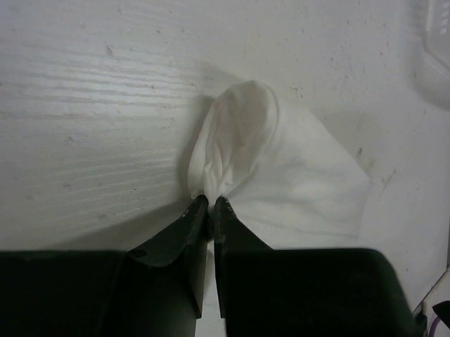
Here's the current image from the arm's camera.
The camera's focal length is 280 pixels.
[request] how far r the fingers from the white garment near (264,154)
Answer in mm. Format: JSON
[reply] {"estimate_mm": 41}
